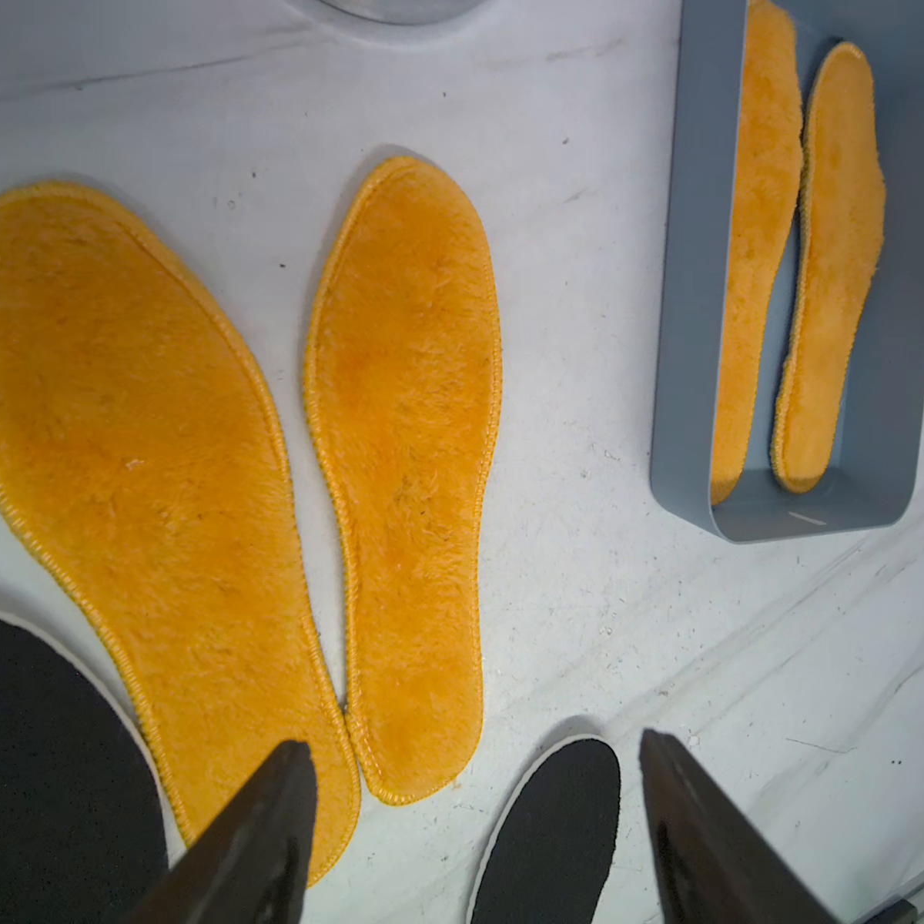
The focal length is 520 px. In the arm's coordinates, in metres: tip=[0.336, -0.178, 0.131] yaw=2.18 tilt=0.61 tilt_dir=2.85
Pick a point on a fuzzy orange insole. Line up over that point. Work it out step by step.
Fuzzy orange insole: at (117, 406)
Spot straight below the gripper: (310, 576)
Offset right in the picture ≈ -0.058 m
Offset up in the picture ≈ 0.060 m
Picture right, in the arm's axes = (cos(yaw), sin(yaw)) = (cos(2.18), sin(2.18)) = (-0.572, 0.820)
Picture up, in the arm's axes = (-sin(yaw), cos(yaw)) = (-0.820, -0.572)
Move = offset right × picture right + offset up × picture up = -0.058 × (-0.572, 0.820) + 0.060 × (-0.820, -0.572) = (-0.016, -0.082) m
Goal = tip + move = (0.336, -0.178) + (-0.016, -0.082) = (0.320, -0.260) m
Distance to move = √((-0.016)² + (-0.082)²) = 0.084 m
Lined up to begin with (within 0.02 m)? 0.084 ≥ 0.02, so no
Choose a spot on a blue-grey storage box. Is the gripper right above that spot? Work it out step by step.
Blue-grey storage box: at (908, 33)
Spot straight below the gripper: (310, 576)
Offset right in the picture ≈ 0.324 m
Offset up in the picture ≈ 0.253 m
Picture right, in the arm's axes = (cos(yaw), sin(yaw)) = (cos(2.18), sin(2.18)) = (-0.572, 0.820)
Picture up, in the arm's axes = (-sin(yaw), cos(yaw)) = (-0.820, -0.572)
Move = offset right × picture right + offset up × picture up = 0.324 × (-0.572, 0.820) + 0.253 × (-0.820, -0.572) = (-0.393, 0.121) m
Goal = tip + move = (0.336, -0.178) + (-0.393, 0.121) = (-0.057, -0.057) m
Distance to move = √((-0.393)² + 0.121²) = 0.411 m
Lined up (within 0.02 m)? 0.411 ≥ 0.02, so no
